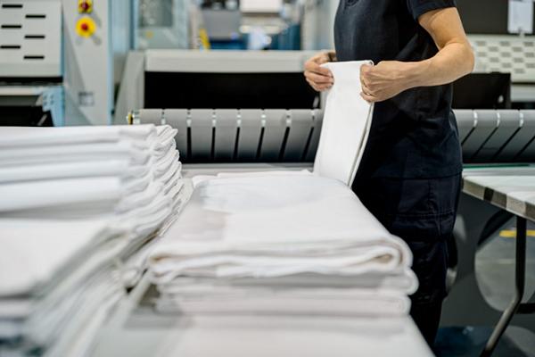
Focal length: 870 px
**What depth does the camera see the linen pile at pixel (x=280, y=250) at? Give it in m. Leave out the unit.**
1.47

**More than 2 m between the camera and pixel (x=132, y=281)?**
No.

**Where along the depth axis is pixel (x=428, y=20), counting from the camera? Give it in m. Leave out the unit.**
2.11

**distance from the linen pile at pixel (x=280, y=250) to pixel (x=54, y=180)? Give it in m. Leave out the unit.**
0.41

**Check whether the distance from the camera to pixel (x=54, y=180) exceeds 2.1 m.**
No.

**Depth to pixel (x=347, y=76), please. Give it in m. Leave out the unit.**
2.06

